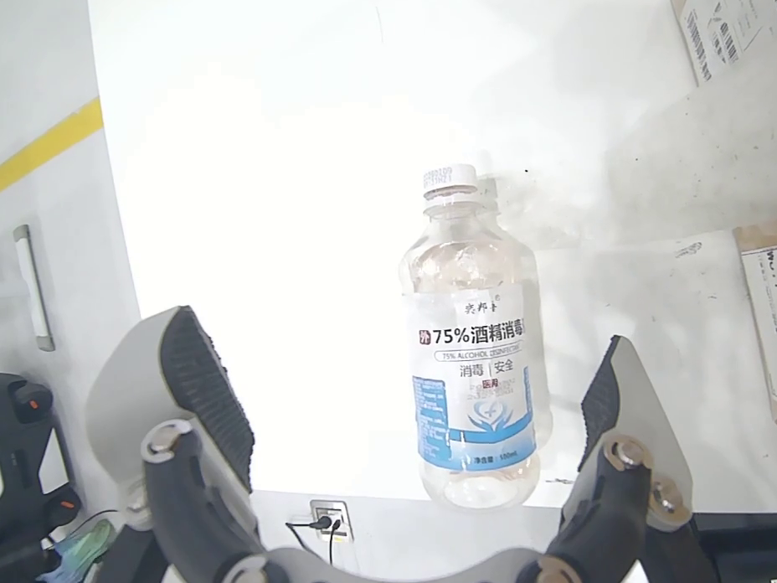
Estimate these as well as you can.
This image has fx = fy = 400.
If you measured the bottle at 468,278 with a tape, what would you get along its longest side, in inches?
6.8 inches
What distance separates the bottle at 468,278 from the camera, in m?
0.191 meters
